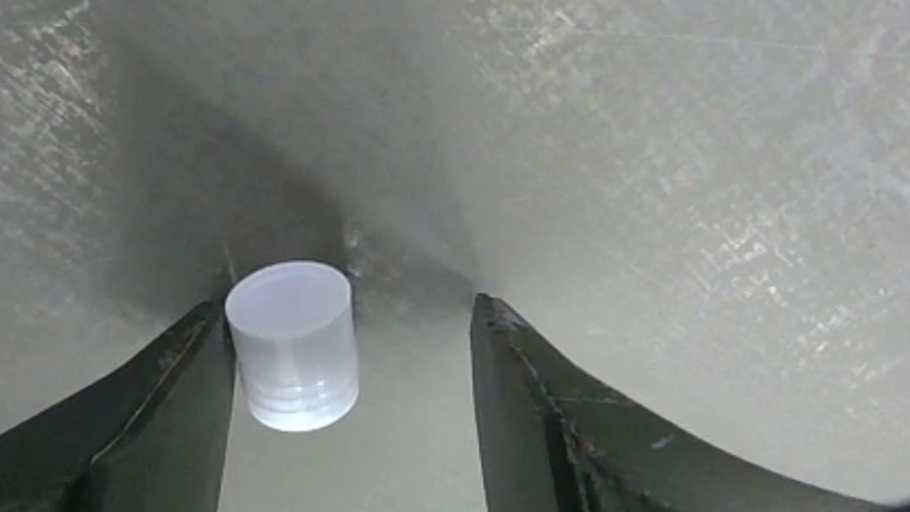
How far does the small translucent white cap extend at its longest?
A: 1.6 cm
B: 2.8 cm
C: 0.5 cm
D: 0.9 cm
B
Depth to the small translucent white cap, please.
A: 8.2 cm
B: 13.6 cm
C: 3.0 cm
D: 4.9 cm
B
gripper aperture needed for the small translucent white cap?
1.9 cm
